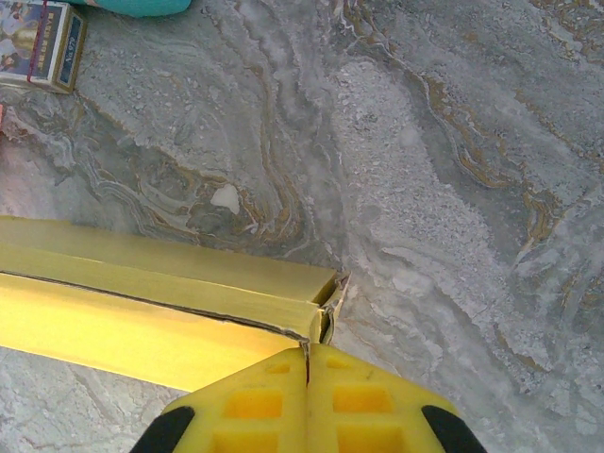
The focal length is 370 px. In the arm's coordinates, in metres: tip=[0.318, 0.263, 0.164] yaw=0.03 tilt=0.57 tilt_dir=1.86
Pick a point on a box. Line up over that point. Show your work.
Box: pixel (42, 33)
Spot straight below the gripper: (342, 306)
Gap right in the picture: about -0.206 m
Gap up in the picture: about 0.194 m
Picture right, in the arm's axes = (cos(yaw), sin(yaw)) = (cos(0.03), sin(0.03)) = (1.000, 0.030)
Picture up, in the arm's axes = (-sin(yaw), cos(yaw)) = (-0.030, 1.000)
Move = gap right * picture right + gap up * picture up = -0.206 * (1.000, 0.030) + 0.194 * (-0.030, 1.000) = (-0.212, 0.188) m
New position = tip + move = (0.318, 0.263) + (-0.212, 0.188) = (0.106, 0.451) m
Distance to move = sqrt((-0.212)^2 + 0.188^2) = 0.283 m
Already lined up (within 0.02 m)? 0.283 >= 0.02, so no
